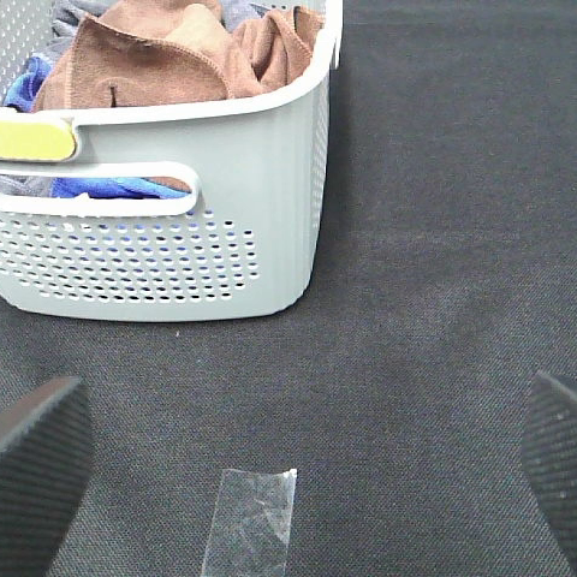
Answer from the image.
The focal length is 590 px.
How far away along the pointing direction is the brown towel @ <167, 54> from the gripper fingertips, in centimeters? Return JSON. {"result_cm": 36.9}
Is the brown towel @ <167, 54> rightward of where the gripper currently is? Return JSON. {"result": false}
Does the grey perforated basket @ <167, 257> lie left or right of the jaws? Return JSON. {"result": "left"}
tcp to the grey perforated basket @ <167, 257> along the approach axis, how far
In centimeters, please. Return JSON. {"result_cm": 23.8}
